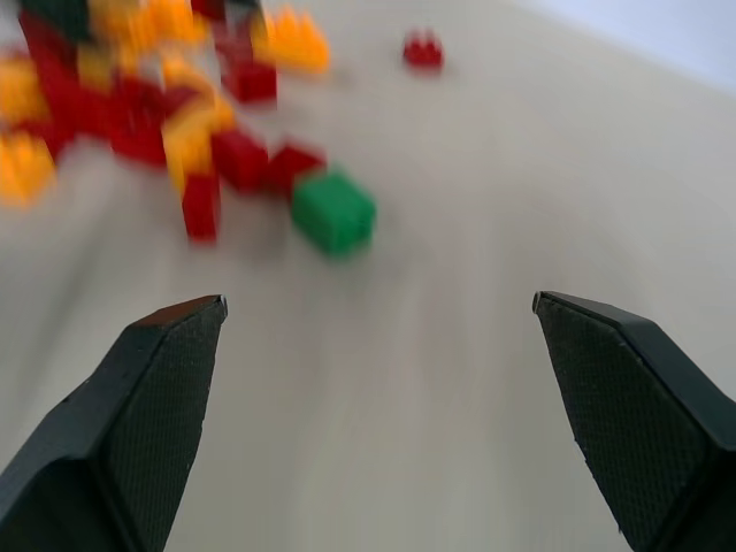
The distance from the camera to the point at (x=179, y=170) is 0.26 m.
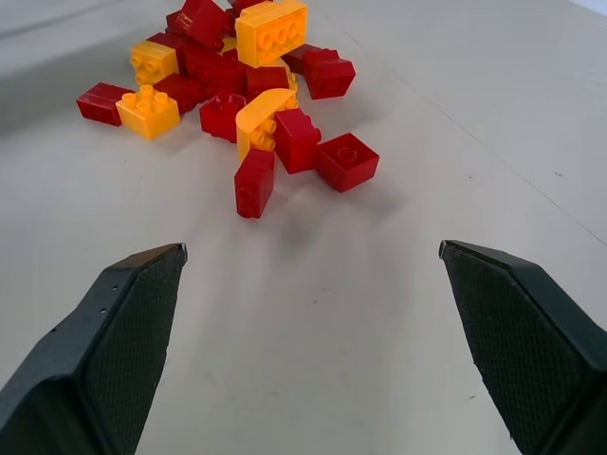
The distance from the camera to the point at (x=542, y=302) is 0.07 m.
